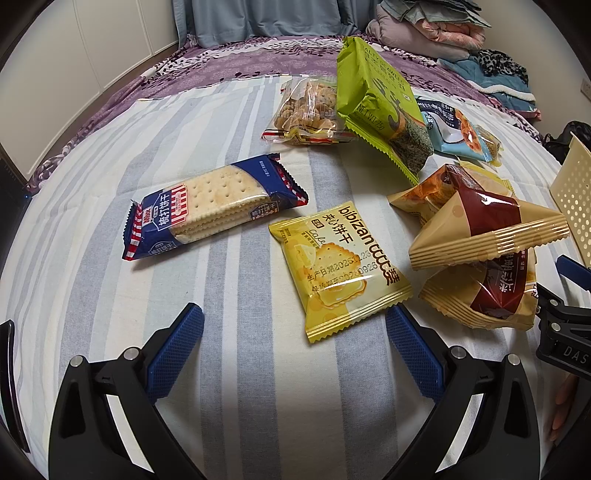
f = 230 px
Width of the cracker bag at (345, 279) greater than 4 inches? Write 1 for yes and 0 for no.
0

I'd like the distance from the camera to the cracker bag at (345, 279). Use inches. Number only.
4.2

